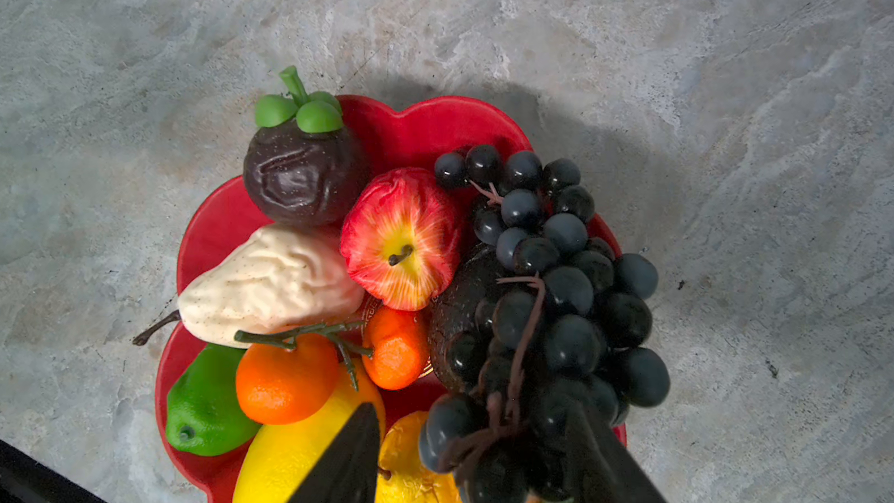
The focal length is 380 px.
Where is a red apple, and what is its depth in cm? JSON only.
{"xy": [401, 226], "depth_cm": 18.1}
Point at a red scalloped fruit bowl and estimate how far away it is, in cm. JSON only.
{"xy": [405, 138], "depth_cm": 22.1}
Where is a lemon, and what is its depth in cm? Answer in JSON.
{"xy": [288, 447], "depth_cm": 18.0}
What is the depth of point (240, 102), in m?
0.290
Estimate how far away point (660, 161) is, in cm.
23.3
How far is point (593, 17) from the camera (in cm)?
25.4
